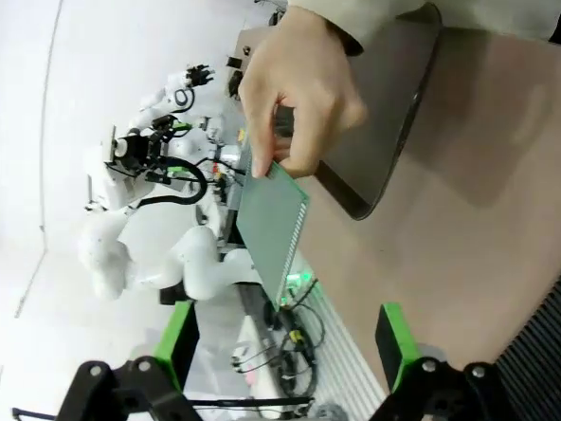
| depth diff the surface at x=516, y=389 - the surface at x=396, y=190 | -0.28 m |
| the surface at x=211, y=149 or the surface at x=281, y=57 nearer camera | The surface at x=281, y=57 |
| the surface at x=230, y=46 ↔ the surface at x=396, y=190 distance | 2.75 m |
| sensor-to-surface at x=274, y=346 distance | 1.25 m |
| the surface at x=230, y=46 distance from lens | 2.81 m |
